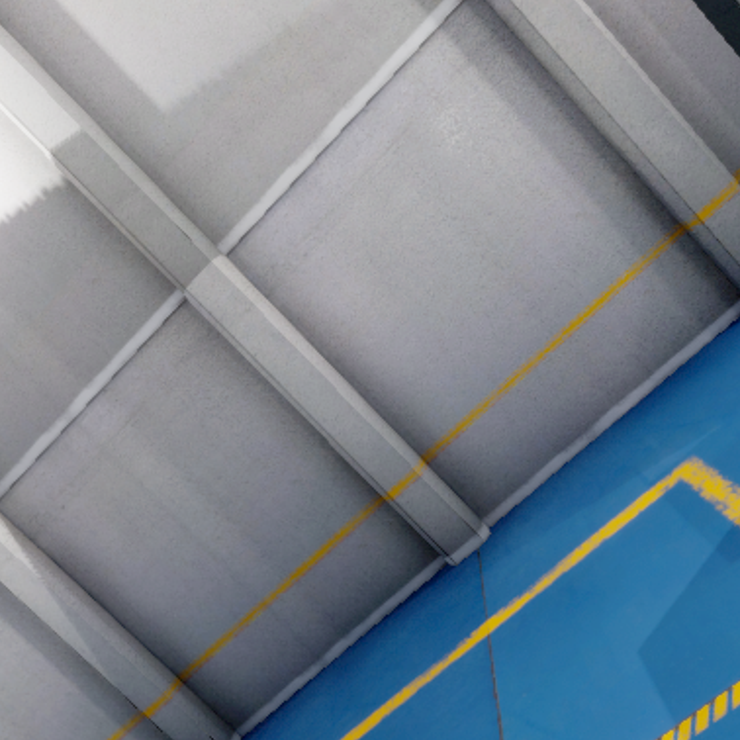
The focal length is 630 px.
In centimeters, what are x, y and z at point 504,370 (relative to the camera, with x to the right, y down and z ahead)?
(139, 3, 641)

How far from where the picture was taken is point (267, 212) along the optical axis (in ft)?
21.3

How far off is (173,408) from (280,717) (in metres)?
3.69

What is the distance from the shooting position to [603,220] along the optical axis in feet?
20.0

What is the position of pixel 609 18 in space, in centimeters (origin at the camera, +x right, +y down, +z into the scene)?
(221, -319, 589)

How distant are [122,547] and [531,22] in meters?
6.83

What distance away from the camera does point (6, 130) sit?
22.0 ft

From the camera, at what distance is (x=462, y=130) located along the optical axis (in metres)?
6.16

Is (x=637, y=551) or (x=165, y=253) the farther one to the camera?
(x=165, y=253)

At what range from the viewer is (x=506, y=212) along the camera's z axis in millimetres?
6211

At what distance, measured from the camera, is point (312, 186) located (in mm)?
6404

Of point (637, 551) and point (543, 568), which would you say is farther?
point (543, 568)

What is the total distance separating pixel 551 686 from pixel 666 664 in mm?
835

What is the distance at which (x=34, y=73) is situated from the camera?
6.38 m

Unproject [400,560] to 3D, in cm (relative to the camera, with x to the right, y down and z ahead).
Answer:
(35, 214, 682)

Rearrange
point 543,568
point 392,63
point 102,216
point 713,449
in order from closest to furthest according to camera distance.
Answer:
1. point 713,449
2. point 543,568
3. point 392,63
4. point 102,216

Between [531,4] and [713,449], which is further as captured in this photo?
[531,4]

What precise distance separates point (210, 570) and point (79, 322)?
308cm

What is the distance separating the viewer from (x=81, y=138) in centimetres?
638

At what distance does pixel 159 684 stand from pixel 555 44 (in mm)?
7862

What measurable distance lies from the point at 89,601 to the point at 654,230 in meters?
7.35

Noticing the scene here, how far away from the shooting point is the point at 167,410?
22.7ft

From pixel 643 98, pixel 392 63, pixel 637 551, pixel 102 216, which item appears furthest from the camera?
pixel 102 216
